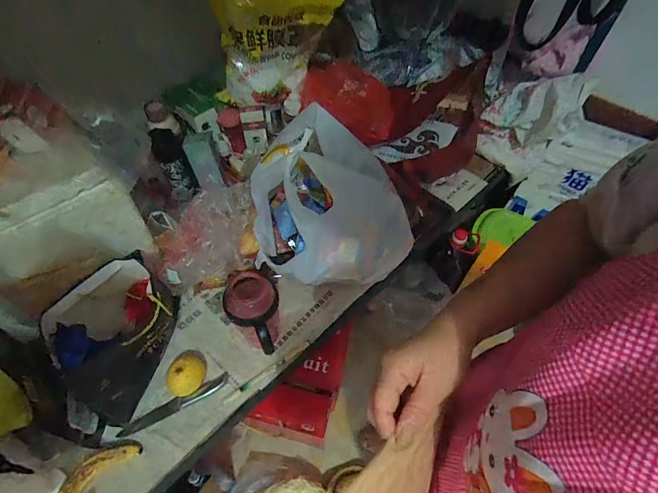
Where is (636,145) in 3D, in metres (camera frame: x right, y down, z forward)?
(1.013, -0.335, 1.197)

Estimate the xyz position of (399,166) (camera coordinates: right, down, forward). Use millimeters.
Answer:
(198, -223, 1013)

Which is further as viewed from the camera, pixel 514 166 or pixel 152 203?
pixel 514 166

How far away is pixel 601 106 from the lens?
3.614 feet

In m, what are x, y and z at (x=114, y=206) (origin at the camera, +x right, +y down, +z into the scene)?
(-0.470, -0.088, 0.795)

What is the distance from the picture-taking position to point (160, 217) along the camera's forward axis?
0.964 metres

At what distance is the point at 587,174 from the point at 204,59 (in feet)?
4.212

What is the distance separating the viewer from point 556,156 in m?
1.242

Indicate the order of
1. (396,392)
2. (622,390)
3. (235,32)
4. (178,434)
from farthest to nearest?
(235,32), (178,434), (396,392), (622,390)

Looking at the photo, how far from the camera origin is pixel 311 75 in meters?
1.122

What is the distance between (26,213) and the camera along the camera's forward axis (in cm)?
67.7

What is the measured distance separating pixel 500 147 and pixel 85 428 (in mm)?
1345

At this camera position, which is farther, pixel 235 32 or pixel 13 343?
pixel 235 32

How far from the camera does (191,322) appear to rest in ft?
2.899

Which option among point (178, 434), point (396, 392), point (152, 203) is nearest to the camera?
point (396, 392)

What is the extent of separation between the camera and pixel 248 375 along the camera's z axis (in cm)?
81.3

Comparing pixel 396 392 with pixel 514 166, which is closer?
pixel 396 392

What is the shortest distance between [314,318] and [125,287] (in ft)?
1.446

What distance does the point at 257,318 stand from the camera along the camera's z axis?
0.700 meters

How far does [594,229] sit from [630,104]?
3.800 ft

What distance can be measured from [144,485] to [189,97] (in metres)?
1.047

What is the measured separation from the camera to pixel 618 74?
1001mm

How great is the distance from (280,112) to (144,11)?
0.436m
